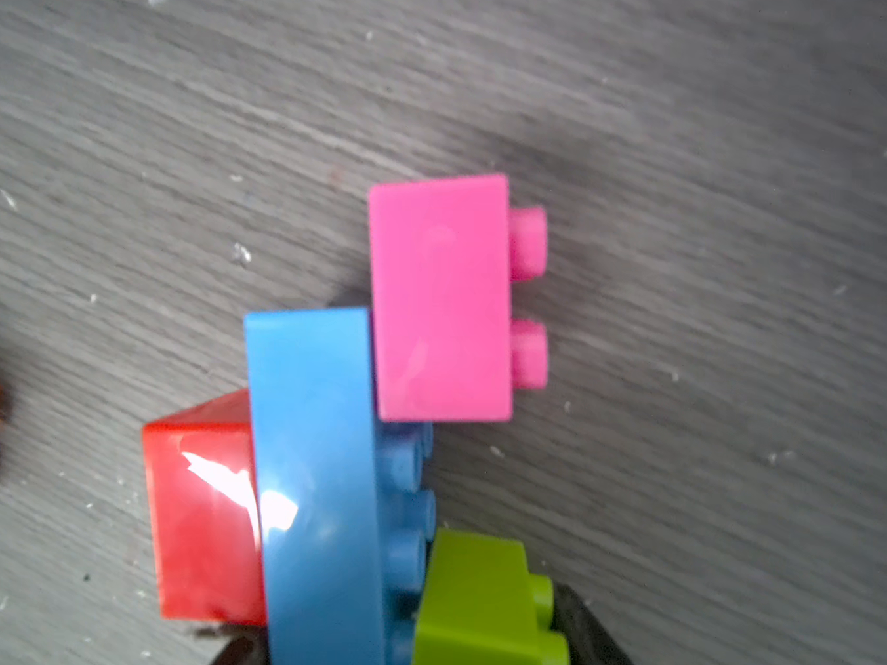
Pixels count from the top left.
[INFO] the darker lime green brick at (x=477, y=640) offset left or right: Right: 0.5 centimeters.
